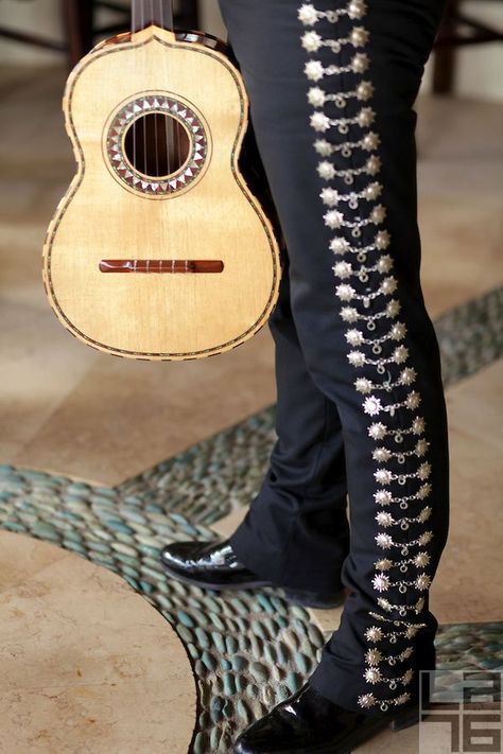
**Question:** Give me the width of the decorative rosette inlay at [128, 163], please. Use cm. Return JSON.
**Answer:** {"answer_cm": 12.1}

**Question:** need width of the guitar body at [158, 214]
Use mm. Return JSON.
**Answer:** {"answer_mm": 241}

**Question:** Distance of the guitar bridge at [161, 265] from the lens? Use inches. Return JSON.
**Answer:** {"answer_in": 77.3}

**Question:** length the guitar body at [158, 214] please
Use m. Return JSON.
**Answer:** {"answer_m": 0.397}

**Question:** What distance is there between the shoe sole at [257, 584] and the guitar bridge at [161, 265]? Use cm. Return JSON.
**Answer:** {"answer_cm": 49.7}

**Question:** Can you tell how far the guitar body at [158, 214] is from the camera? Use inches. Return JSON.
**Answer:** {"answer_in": 76.8}

